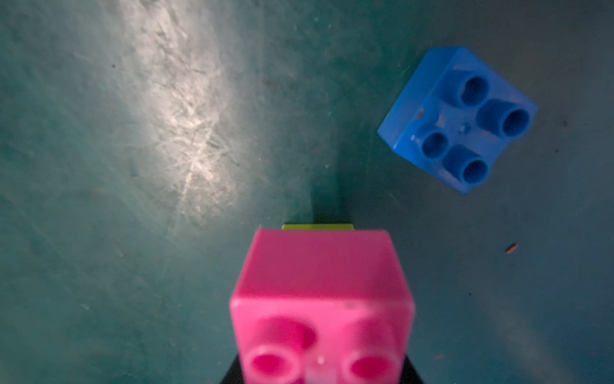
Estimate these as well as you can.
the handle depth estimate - not in this picture
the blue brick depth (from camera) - 7 cm
